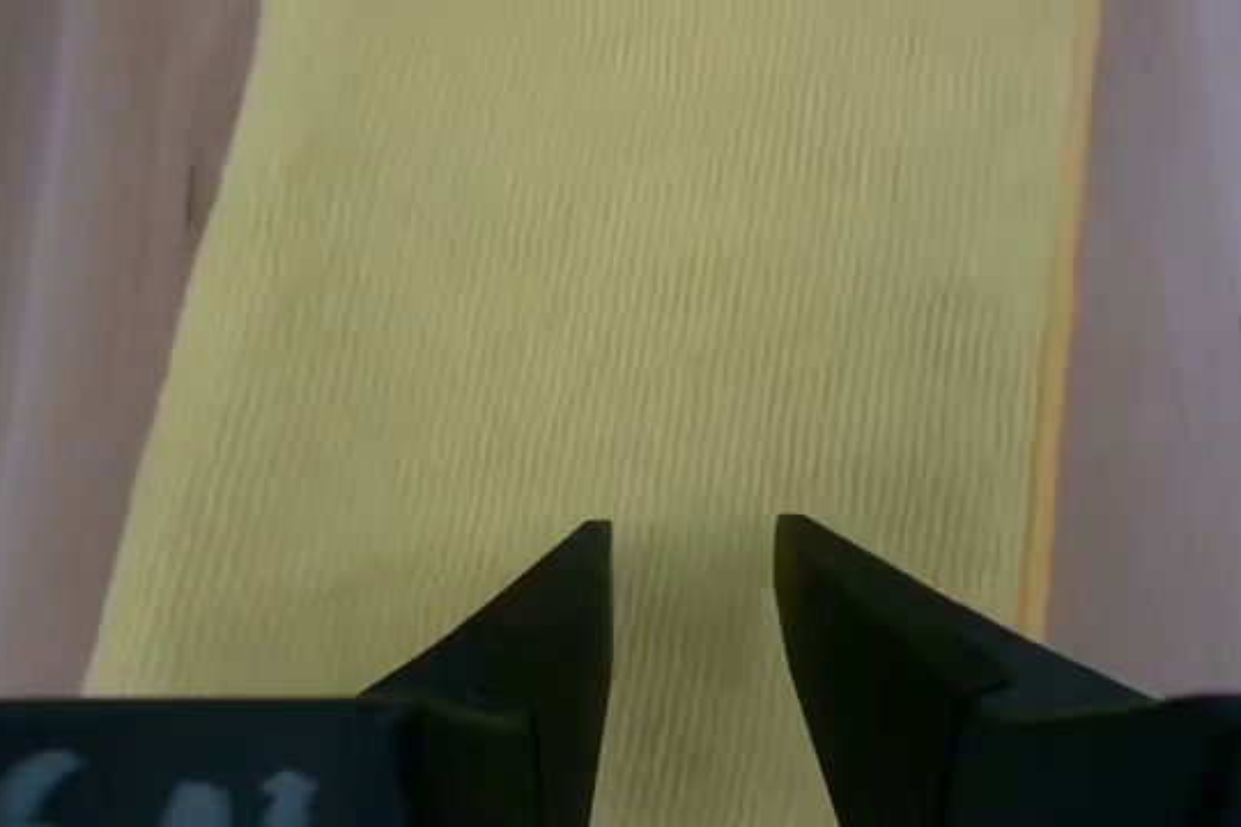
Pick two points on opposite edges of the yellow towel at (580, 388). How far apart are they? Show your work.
Physical span: about 15.6 cm
Opposite edges: (176, 353), (1055, 431)
Span in pixels = sqrt((1055 - 176)^2 + (431 - 353)^2) = 882 px
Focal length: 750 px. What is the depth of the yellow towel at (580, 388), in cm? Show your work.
Depth = focal length * physical span / span in pixels = 750 * 15.6 / 882 = 13.3 cm
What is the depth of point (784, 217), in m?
0.132
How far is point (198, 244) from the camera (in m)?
0.145
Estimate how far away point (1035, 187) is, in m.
0.128
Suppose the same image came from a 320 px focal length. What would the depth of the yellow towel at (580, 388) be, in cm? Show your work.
Depth = focal length * physical span / span in pixels = 320 * 15.6 / 882 = 5.7 cm
